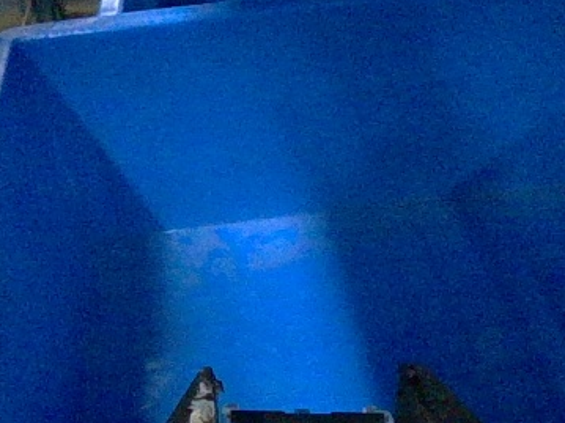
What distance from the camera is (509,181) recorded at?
0.49 metres

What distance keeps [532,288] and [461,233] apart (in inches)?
2.50

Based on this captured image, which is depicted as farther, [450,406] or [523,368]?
[523,368]

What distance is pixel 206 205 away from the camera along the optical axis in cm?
46.3

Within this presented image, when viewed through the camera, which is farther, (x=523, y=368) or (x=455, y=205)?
(x=455, y=205)

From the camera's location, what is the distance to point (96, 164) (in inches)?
16.56

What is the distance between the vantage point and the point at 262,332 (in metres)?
0.41

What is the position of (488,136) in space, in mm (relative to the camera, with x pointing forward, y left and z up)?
(457, -144, 53)

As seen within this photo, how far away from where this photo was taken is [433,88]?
423 millimetres

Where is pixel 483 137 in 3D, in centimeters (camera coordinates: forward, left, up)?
(45.7, -14.1, 5.2)

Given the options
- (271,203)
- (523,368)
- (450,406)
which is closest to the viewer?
(450,406)

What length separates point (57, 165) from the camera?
1.265ft

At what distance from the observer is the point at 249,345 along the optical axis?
400 millimetres

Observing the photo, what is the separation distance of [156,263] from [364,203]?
0.527 feet

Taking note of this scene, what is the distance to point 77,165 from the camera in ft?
1.34

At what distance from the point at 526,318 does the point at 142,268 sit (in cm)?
26.1

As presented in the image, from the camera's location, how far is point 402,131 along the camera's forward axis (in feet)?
1.45

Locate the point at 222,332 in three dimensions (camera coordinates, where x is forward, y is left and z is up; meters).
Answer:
(0.408, 0.040, -0.079)

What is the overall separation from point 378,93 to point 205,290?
0.17m

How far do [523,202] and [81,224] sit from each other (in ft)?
1.06

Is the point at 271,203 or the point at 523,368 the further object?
the point at 271,203

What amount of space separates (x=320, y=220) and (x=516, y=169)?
15.2 cm

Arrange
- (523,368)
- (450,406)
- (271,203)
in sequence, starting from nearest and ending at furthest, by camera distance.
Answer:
(450,406) → (523,368) → (271,203)
